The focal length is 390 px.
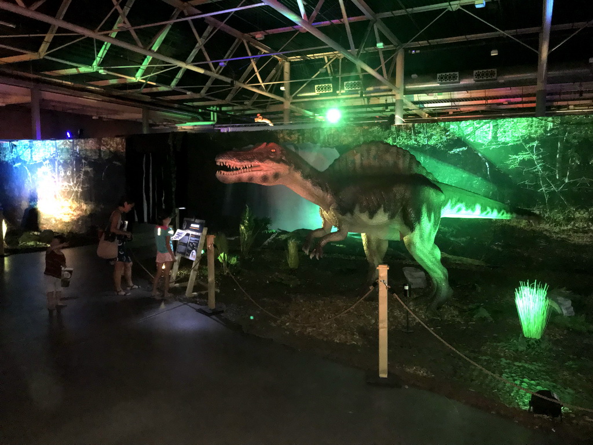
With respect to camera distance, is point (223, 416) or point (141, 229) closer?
point (223, 416)

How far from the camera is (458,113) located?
14.2 metres

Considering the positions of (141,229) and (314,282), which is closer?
(314,282)

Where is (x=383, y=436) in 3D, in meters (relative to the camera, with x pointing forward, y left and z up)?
(2.72, -0.60, -1.48)

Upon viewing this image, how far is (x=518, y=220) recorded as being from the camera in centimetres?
620

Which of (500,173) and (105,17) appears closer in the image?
(500,173)

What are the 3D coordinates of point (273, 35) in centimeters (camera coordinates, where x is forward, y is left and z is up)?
(1008, 59, 481)

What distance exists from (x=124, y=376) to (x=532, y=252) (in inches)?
233

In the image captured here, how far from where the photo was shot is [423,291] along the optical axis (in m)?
5.90

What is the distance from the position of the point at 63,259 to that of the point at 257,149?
3.11 meters

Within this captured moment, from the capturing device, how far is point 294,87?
1304 cm

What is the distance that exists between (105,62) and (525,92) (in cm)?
1114

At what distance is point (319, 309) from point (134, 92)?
1024 centimetres

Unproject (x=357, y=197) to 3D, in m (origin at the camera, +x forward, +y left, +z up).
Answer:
(5.05, -0.78, 0.32)

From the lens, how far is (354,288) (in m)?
6.34

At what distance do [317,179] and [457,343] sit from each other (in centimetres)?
253

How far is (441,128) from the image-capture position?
6.63 meters

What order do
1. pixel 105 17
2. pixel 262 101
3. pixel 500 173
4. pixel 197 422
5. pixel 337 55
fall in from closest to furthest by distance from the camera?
pixel 197 422, pixel 500 173, pixel 105 17, pixel 337 55, pixel 262 101

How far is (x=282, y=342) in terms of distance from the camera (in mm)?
4336

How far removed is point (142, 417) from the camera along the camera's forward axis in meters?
2.94

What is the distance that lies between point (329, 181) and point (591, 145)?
12.7 ft

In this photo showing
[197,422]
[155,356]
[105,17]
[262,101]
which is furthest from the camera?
[262,101]

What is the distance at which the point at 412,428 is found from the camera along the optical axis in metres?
2.81
